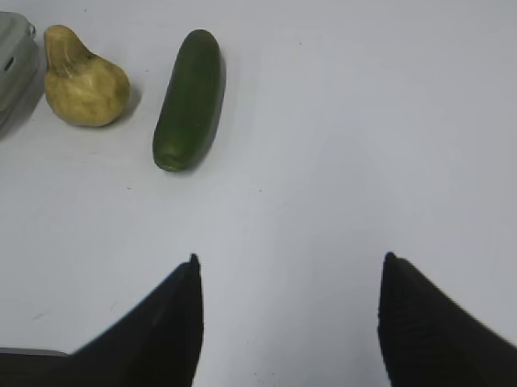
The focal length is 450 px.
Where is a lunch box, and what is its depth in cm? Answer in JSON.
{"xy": [13, 69], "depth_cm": 40.9}
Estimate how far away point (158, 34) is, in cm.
51.3
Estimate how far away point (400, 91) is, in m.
0.47
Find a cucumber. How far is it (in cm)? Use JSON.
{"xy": [187, 98], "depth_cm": 40.3}
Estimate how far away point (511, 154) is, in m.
0.43
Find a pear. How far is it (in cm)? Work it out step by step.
Position in the image: (84, 84)
Edge pixels: (53, 112), (96, 55)
Size in the image = √((96 - 53)² + (112 - 55)²) = 71 px
Real size ≈ 6.4 cm
Depth = focal length × real size / size in the image = 450 × 6.4 / 71 = 40.6 cm
